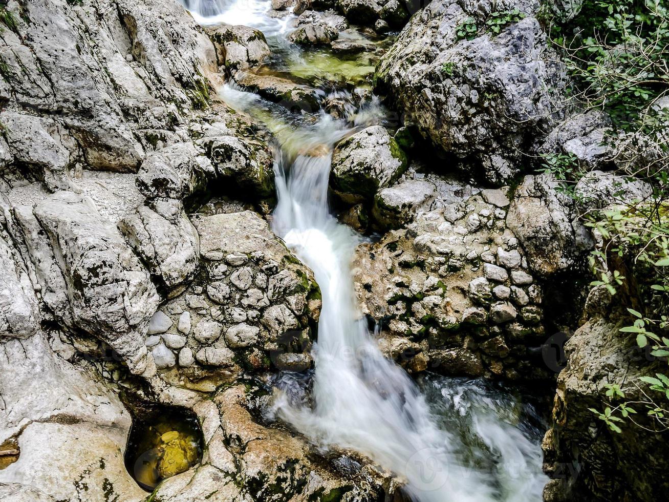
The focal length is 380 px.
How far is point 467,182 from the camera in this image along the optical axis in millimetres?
6259

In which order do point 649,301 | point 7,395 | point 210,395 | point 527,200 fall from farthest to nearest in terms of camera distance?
point 527,200 > point 210,395 > point 7,395 > point 649,301

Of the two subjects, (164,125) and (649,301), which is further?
(164,125)

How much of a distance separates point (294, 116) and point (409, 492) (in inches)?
263

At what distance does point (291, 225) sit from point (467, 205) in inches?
114

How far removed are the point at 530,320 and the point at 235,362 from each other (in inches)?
152

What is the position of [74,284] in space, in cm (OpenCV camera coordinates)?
(-275, 35, 399)

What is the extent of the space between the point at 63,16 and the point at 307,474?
6.34 metres

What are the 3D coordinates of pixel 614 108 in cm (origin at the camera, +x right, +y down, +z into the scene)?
(368, -188, 512)

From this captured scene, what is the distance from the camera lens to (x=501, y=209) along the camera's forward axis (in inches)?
226

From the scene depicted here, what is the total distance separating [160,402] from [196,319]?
39.9 inches

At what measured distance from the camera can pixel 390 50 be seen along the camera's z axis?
7.67 metres

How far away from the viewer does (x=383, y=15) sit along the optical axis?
1045cm

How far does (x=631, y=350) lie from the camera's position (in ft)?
10.1

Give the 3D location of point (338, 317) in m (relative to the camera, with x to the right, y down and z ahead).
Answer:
(0.05, 0.98, 5.65)

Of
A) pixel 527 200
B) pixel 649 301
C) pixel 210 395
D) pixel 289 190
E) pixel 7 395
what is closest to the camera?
pixel 649 301

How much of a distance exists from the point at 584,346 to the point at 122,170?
5.65m

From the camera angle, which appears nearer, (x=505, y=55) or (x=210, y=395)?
(x=210, y=395)

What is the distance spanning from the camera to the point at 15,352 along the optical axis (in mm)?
3666

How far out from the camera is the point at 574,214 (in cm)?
505

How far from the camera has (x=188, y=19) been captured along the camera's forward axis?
7921 mm

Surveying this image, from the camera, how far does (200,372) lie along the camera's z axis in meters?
4.62

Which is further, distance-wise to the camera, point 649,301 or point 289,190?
point 289,190
